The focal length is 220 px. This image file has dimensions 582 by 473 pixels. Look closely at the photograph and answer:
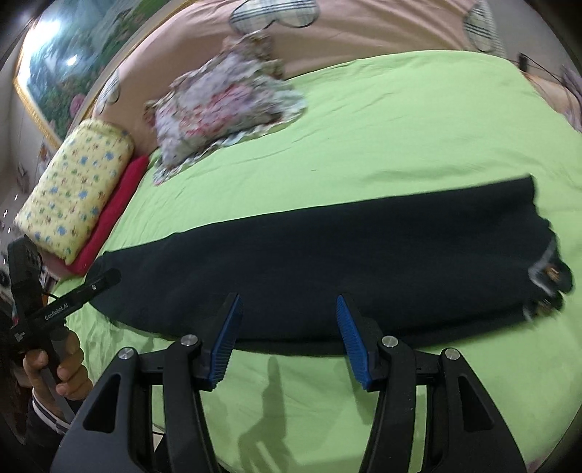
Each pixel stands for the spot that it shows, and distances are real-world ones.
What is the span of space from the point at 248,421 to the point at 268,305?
0.351 ft

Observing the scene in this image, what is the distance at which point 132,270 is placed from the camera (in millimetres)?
313

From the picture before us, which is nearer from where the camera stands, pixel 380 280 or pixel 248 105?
pixel 380 280

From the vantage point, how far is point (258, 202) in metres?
0.30

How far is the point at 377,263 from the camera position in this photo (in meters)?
0.16

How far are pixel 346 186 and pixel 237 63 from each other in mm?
412

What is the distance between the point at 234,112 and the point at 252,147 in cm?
10.8

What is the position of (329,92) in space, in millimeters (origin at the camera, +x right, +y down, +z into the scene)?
(87, -315, 398)

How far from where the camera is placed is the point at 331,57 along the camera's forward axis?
0.40 metres

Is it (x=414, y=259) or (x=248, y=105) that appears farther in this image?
(x=248, y=105)

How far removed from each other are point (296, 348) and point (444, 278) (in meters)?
0.12

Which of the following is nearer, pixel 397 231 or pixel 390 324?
pixel 390 324

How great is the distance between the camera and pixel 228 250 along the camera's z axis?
24.2 centimetres

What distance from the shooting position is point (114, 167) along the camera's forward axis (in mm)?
577

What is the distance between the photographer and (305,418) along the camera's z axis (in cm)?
12.3

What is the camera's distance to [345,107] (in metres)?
0.35

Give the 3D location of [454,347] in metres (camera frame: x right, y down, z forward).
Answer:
(0.108, 0.071, 0.104)

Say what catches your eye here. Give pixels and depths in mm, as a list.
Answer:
- pants (346,255): 180 mm
